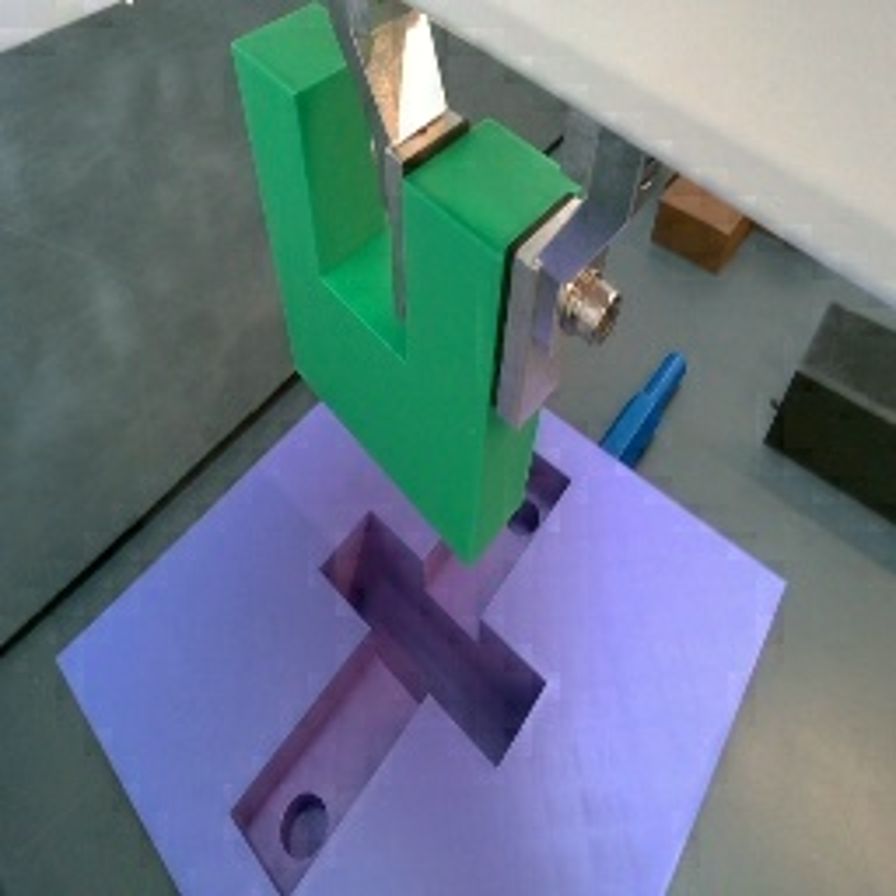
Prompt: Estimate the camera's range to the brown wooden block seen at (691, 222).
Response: approximately 43.8 centimetres

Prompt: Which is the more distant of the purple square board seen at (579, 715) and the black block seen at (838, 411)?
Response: the black block

